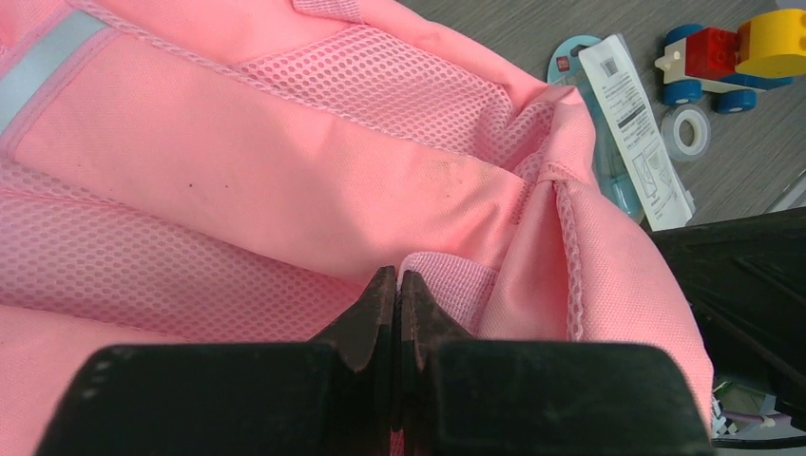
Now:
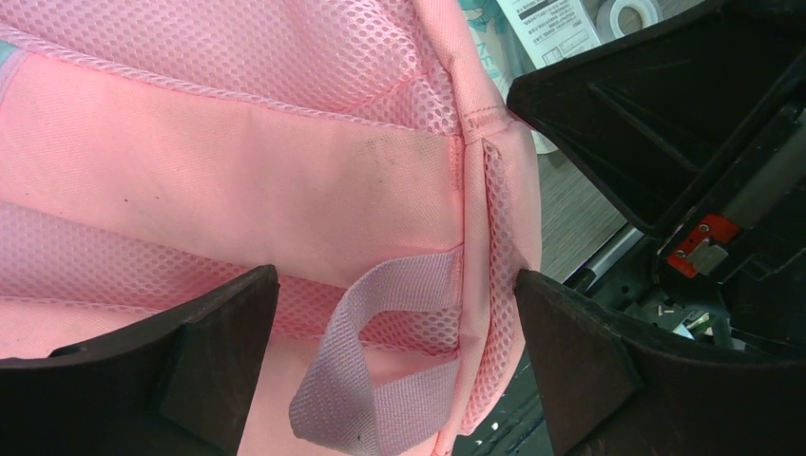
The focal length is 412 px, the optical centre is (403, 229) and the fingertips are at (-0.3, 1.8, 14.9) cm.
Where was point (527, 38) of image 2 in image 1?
[622, 143]
